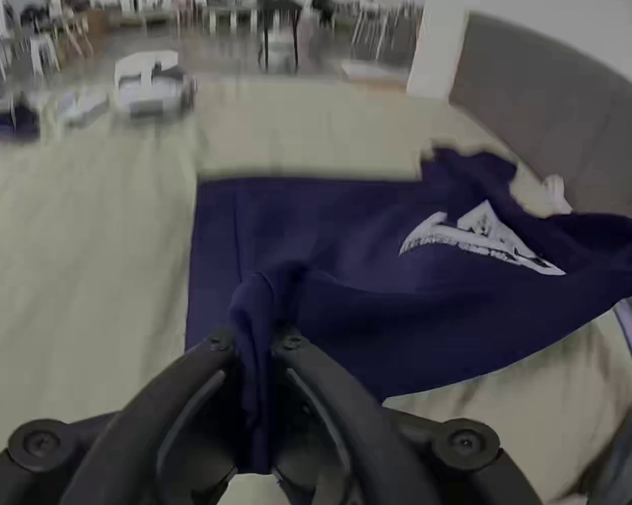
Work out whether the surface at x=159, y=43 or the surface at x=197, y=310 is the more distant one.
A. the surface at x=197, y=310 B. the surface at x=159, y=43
B
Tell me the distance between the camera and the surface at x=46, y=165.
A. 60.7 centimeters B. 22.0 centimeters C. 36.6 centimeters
C
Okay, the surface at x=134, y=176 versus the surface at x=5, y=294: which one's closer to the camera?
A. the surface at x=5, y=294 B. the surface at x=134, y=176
A
